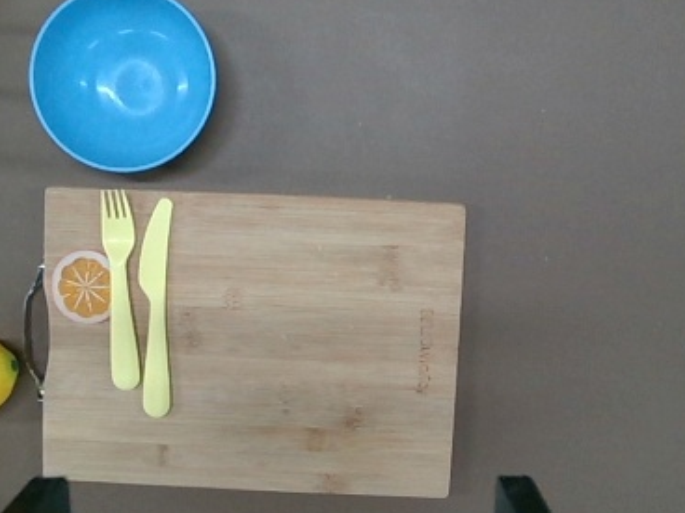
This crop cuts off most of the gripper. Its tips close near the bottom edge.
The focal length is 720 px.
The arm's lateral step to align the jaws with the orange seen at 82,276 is 0.184m left.
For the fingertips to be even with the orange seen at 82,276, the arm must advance 0.399m.
